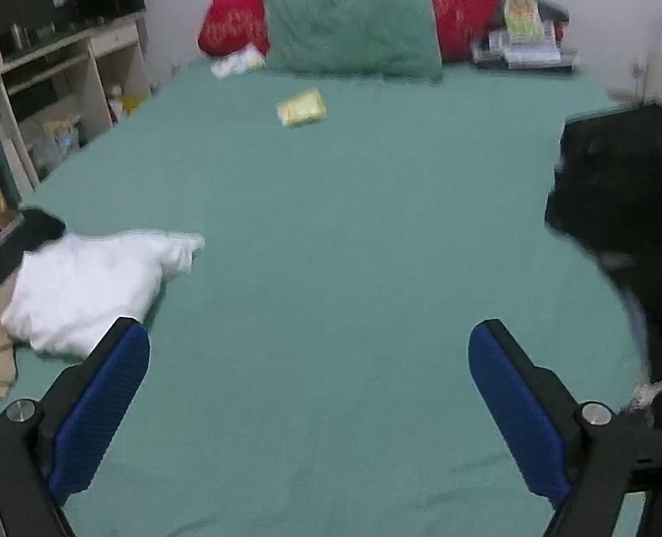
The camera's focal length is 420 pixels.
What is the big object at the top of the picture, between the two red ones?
It looks like a green pillow or cushion.
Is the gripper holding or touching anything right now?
Nothing is held between its fingers.
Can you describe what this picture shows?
A gripper with two blue-padded fingers is over a bed with a green sheet, with pillows at the far end, a small yellowish item near them, a bundled white cloth on the left and dark fabric on the right.
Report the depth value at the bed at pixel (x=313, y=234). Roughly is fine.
roughly 636 mm
